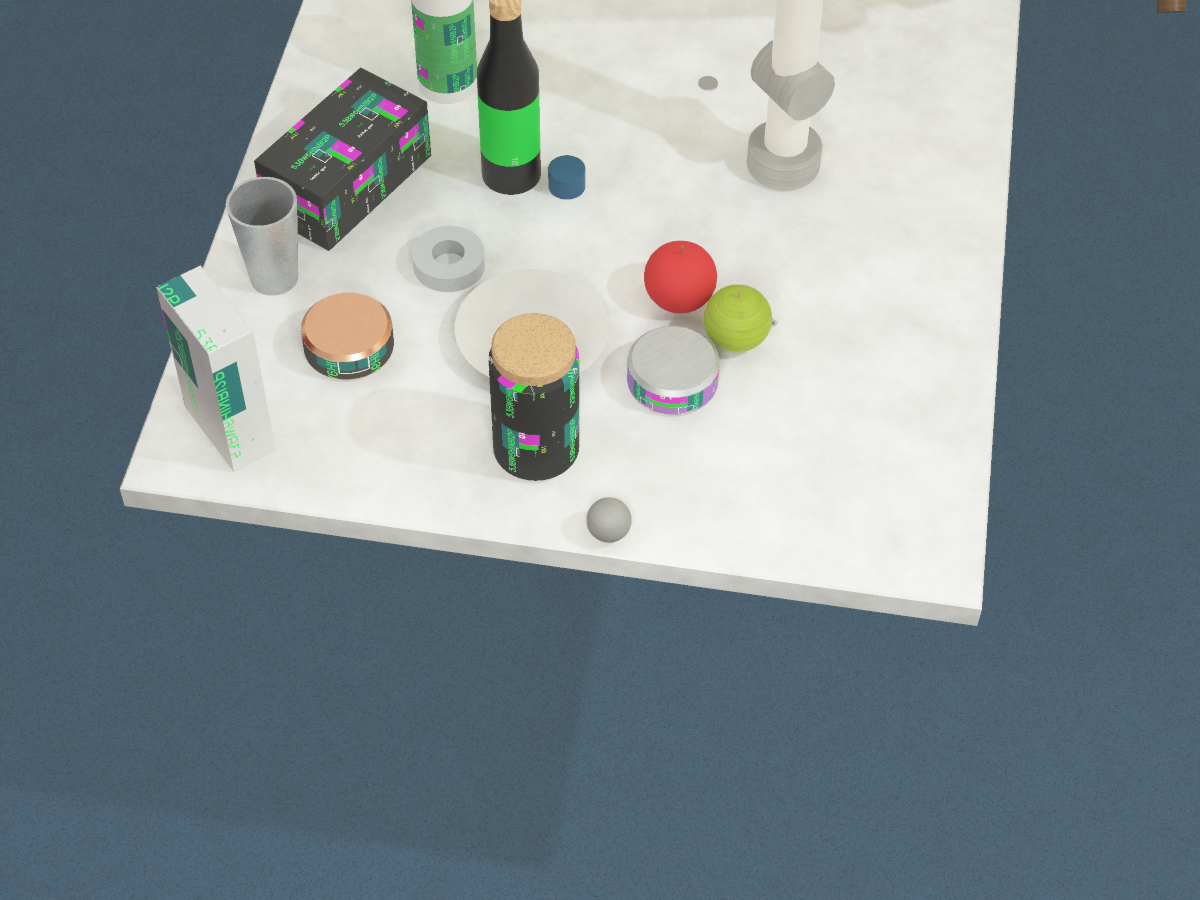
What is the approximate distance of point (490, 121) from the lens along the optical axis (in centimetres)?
202.7

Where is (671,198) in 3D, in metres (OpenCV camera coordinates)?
(0.072, -0.252, 2.098)

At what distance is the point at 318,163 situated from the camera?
6.619ft

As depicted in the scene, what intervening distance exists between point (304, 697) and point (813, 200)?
88.2cm

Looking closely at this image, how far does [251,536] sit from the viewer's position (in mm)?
2638

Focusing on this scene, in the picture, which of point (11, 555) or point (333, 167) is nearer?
point (333, 167)

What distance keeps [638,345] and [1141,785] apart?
0.916m

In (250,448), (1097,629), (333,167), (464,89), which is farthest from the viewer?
(1097,629)

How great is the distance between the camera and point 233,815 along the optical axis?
2.403 m

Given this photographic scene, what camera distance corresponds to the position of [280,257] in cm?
197.1

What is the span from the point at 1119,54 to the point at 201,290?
185.8cm

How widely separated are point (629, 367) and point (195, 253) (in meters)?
1.183

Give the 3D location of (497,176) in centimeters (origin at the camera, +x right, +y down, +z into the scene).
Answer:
(-10.2, -27.2, 208.3)

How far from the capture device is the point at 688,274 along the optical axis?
6.424 feet

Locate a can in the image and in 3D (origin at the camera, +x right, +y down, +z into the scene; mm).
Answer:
(673, 370), at (67, -73, 1918)

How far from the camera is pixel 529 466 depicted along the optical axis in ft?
6.105

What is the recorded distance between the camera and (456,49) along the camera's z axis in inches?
83.55

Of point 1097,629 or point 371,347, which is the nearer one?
point 371,347
